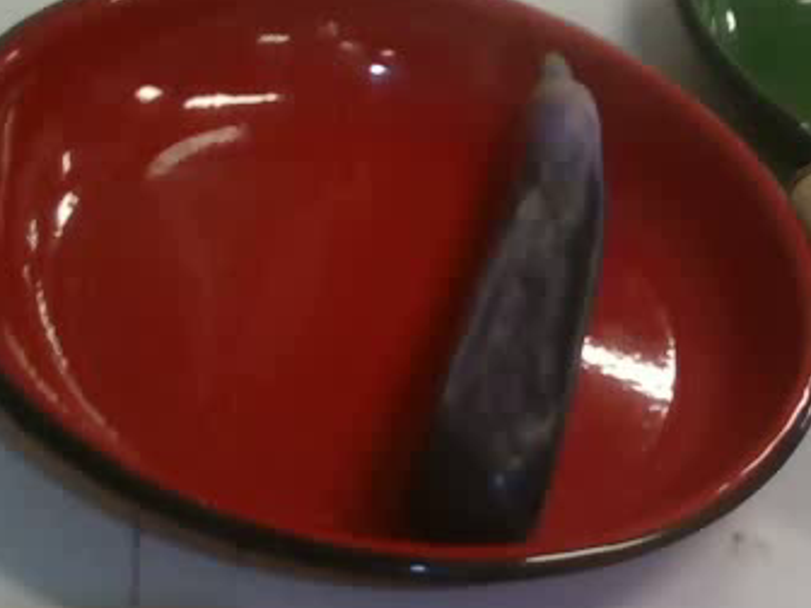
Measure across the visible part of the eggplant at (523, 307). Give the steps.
True size: about 3.1 cm
Edges: (473, 292), (586, 326)
Apparent size = sqrt((586 - 473)^2 + (326 - 292)^2) = 118 px
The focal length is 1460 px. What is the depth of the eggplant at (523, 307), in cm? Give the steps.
Depth = focal length * true size / apparent size = 1460 * 3.1 / 118 = 38.4 cm
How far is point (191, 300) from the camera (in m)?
0.401
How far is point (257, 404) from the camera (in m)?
0.382
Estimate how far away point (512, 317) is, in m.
0.377
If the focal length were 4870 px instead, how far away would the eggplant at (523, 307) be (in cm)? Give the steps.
Depth = focal length * true size / apparent size = 4870 * 3.1 / 118 = 127.9 cm
